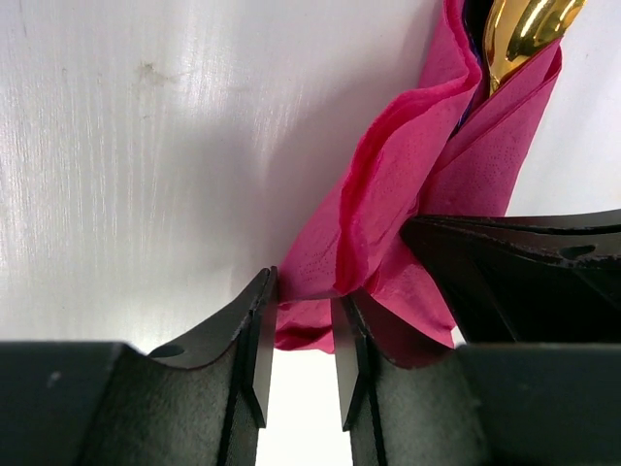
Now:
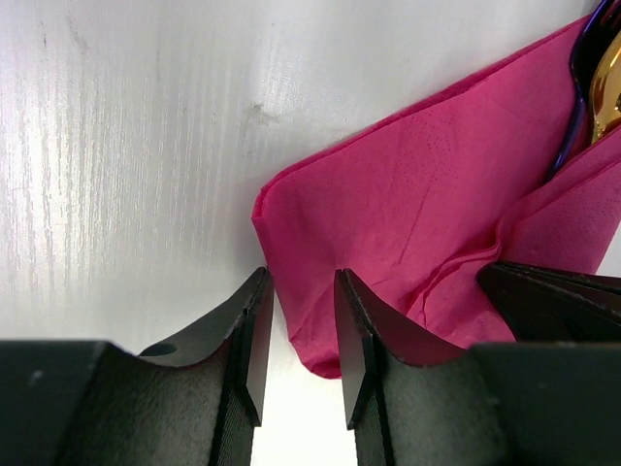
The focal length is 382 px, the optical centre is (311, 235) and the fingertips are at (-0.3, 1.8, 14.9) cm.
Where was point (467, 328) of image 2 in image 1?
[395, 283]
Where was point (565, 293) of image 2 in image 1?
[473, 235]
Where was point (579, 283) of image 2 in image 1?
[486, 225]
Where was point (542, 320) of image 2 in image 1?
[456, 266]
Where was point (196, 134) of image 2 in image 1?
[81, 98]
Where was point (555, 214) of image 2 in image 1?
[464, 165]
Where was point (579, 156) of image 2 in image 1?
[480, 109]
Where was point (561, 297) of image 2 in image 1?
[471, 240]
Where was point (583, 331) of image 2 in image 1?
[491, 268]
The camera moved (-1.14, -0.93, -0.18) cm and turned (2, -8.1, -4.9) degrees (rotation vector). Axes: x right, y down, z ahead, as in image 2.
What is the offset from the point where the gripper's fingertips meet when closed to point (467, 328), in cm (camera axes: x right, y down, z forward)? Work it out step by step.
Same point in image 1: (395, 283)
Lens distortion: small
Without the rotation = (395, 283) rotated by (-2, 8.1, 4.9) degrees = (449, 309)
Shift in y = 309 - 328 = -19 px
Pixels from centre = 309 - 235 = 74 px
Depth = (focal length * move down - pixels from centre * move ahead) / shift = (382 * (-0.93) - 74 * (-0.18)) / (-19) = (-355.26 - (-13.32)) / (-19) = -341.94 / (-19) = 18.0 cm
Right of the camera = (x - centre x) * depth / focal length = (467 - 311) * 18.0 / 382 = 7.4 cm
Down from the camera = (y - centre y) * depth / focal length = (328 - 235) * 18.0 / 382 = 4.4 cm
Offset = (right, down, depth) - fingertips = (7.4, 4.4, 18.0) - (-0.3, 1.8, 14.9) = (7.7, 2.6, 3.1) cm
If I closed now, would that point be between the fingertips? no
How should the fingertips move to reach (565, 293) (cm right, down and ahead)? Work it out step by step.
Same point in image 1: (473, 235)
Lens distortion: small, but the point shifts too little to triangulate reliably
Depth ~ 13.9 cm
Right of the camera ~ 9.4 cm
Down from the camera ~ 2.2 cm
Offset = (right, down, depth) - fingertips = (9.4, 2.2, 13.9) - (-0.3, 1.8, 14.9) = (9.7, 0.4, -1.0) cm
If I closed now, would that point be between the fingertips? no
